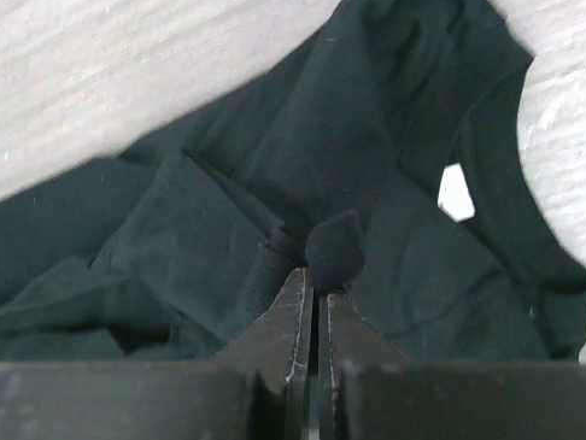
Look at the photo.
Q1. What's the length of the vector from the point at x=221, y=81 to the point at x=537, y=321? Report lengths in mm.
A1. It's about 237 millimeters.

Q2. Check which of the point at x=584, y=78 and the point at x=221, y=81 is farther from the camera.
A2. the point at x=221, y=81

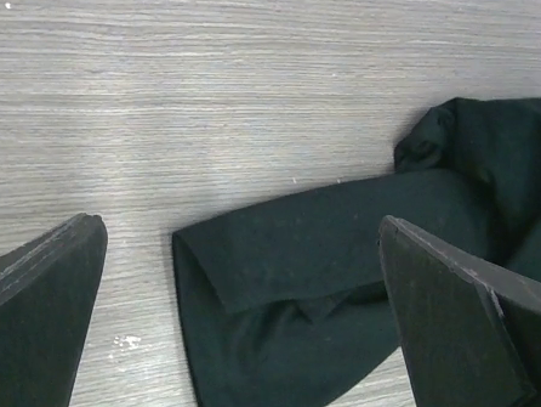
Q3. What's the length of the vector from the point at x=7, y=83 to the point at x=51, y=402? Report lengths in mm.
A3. It's about 218 millimeters.

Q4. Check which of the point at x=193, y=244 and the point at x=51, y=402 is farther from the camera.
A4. the point at x=193, y=244

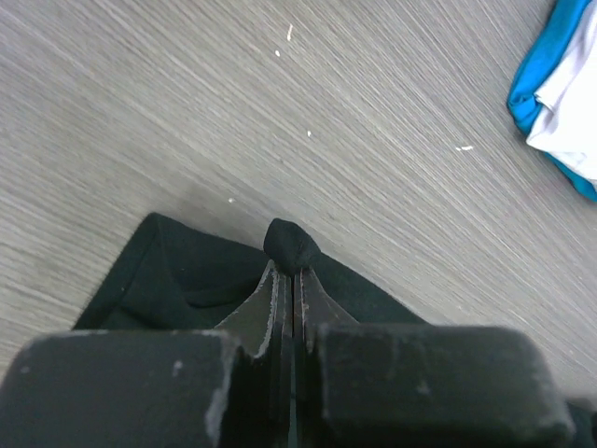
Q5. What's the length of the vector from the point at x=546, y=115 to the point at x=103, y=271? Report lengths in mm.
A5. It's about 387 millimeters.

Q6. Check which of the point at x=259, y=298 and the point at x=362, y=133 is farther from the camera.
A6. the point at x=362, y=133

